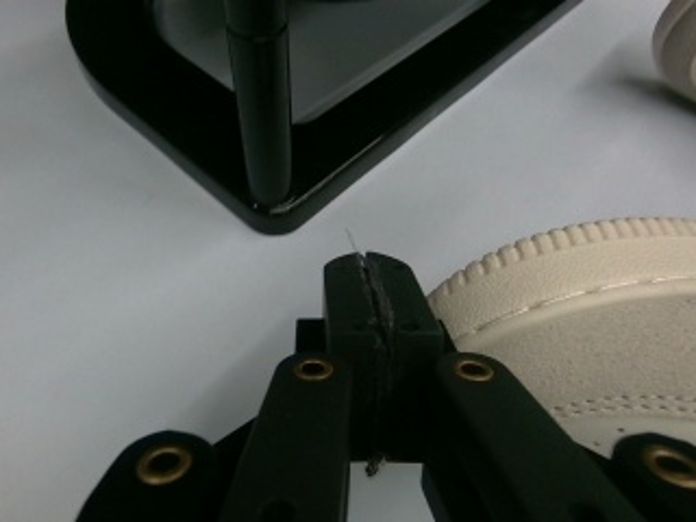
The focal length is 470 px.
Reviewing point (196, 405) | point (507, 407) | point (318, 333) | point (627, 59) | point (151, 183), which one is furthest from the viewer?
point (627, 59)

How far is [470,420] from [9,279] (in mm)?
168

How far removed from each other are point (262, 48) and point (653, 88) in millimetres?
215

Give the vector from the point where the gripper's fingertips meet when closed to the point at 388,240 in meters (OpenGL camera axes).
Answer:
(0.011, 0.014, -0.069)

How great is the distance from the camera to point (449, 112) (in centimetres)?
22.3

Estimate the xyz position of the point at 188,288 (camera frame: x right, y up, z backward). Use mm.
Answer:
(-57, -10, -164)

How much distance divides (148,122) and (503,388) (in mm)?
176

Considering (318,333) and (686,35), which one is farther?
(686,35)

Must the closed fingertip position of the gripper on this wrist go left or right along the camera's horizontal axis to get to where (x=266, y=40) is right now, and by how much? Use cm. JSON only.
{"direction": "left", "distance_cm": 2.5}

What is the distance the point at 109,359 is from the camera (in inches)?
5.82

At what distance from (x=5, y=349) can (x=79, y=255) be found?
0.04 metres

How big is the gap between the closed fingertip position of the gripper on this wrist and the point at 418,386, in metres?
0.04

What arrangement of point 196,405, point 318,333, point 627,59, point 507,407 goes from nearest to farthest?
point 507,407 < point 318,333 < point 196,405 < point 627,59

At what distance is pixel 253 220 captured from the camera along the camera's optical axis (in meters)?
0.17

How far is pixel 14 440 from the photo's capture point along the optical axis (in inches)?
5.23

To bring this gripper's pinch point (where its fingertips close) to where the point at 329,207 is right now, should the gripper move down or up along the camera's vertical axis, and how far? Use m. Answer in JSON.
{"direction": "up", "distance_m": 0.028}

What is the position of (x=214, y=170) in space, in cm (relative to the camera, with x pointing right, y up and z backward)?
(-5.1, 3.4, -17.6)

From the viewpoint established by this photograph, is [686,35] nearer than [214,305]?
No

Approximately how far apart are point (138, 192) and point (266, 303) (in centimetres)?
7.3

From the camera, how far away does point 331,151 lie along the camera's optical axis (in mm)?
186

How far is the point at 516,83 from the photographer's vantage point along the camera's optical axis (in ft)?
0.78

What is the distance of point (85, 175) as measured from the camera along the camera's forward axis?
187 millimetres

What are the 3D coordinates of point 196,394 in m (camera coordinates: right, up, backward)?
(-0.047, -0.042, -0.145)

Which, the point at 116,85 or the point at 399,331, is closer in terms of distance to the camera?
the point at 399,331

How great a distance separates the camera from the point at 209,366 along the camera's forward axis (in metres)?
0.15

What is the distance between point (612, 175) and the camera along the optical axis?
20.8 centimetres

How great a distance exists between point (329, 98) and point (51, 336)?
0.502 ft
